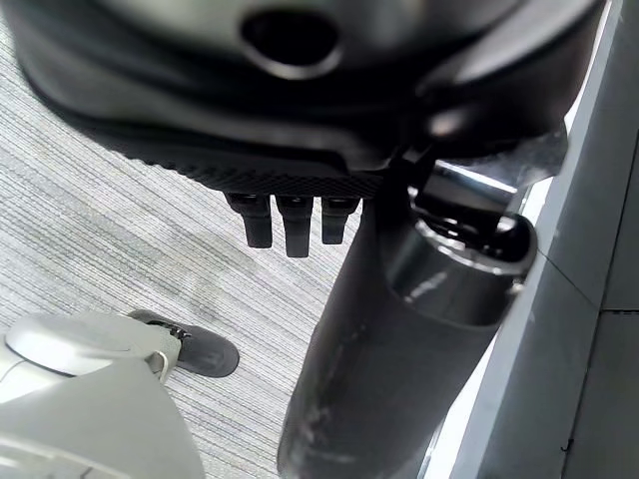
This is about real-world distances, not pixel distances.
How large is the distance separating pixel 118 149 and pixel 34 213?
58.2 cm

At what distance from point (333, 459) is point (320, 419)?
14 millimetres

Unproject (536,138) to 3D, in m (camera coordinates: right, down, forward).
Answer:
(0.039, -0.022, 0.058)

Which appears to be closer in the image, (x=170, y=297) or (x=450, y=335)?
(x=450, y=335)

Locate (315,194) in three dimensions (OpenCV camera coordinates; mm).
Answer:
(-5, -16, 84)

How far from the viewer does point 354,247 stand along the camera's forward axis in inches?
3.13

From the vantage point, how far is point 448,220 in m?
0.065

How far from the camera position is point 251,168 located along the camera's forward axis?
67 mm

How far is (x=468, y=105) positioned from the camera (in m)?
0.051

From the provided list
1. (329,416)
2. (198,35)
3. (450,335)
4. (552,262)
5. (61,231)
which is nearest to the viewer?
(198,35)

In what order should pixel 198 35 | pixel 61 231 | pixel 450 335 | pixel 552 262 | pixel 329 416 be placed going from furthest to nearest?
pixel 552 262
pixel 61 231
pixel 329 416
pixel 450 335
pixel 198 35

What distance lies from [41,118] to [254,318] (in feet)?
1.554

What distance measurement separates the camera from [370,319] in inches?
2.76

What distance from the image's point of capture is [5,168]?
17.95 inches

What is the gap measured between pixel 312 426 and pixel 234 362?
512mm

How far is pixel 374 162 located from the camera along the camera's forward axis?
6.3cm

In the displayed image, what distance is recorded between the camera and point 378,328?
6.9 cm

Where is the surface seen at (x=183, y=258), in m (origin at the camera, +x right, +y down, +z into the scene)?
(-0.264, 0.012, 0.533)

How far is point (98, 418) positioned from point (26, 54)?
124 millimetres

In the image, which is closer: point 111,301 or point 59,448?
point 59,448

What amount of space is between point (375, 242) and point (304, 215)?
0.230 ft

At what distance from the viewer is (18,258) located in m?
0.449

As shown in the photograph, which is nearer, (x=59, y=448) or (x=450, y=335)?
(x=450, y=335)
